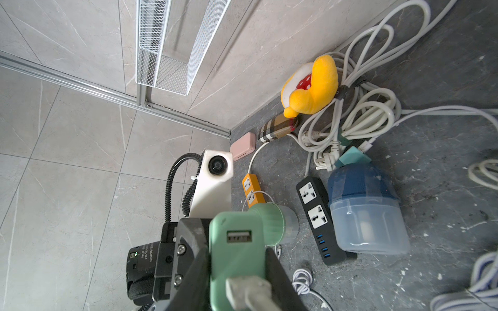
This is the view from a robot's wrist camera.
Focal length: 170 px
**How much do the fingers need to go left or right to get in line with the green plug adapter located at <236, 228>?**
Left by 0.1 inches

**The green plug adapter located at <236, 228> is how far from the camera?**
3.2 inches

